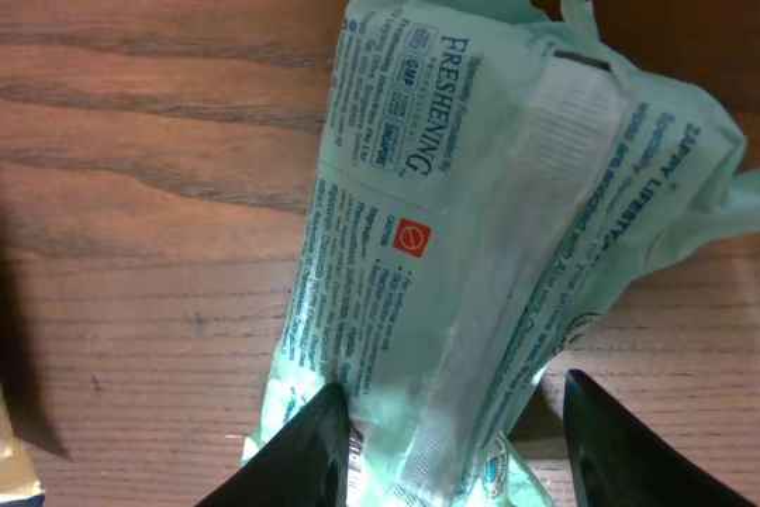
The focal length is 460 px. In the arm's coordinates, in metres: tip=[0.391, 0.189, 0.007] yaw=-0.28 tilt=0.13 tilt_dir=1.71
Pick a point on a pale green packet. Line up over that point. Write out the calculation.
Pale green packet: pixel (524, 178)
Going straight down, the gripper lands at: (445, 419)
Offset right in the image ≈ 0.012 m
Offset up in the image ≈ 0.051 m
Image right, in the arm's axes = (cos(yaw), sin(yaw)) = (cos(-0.28), sin(-0.28)) = (0.961, -0.276)
Image up, in the arm's axes = (-sin(yaw), cos(yaw)) = (0.276, 0.961)
Move = offset right × image right + offset up × image up = 0.012 × (0.961, -0.276) + 0.051 × (0.276, 0.961) = (0.026, 0.046) m
New position = tip + move = (0.391, 0.189) + (0.026, 0.046) = (0.417, 0.235) m
Length of the move = √(0.026² + 0.046²) = 0.053 m
Already lined up (within 0.02 m)? 0.053 ≥ 0.02, so no
